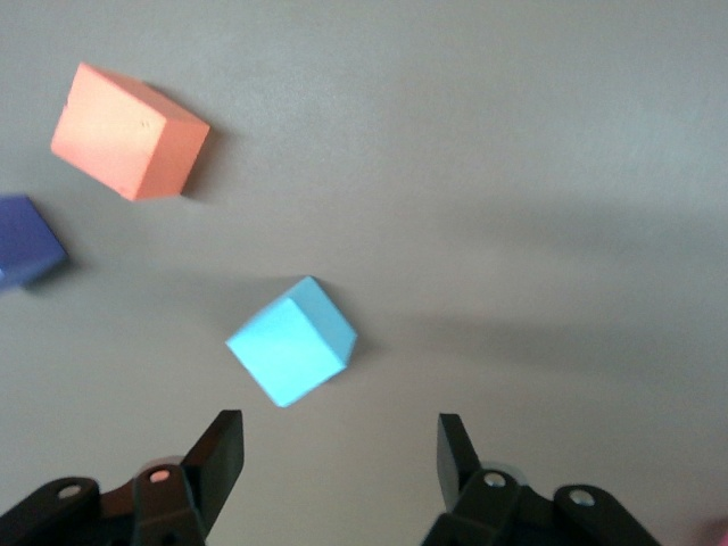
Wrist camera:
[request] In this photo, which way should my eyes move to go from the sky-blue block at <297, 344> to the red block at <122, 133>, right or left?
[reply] left
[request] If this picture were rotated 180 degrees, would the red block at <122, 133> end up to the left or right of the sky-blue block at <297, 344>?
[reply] right
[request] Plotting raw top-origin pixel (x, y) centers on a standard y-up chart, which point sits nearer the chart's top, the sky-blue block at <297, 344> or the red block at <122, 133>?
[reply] the sky-blue block
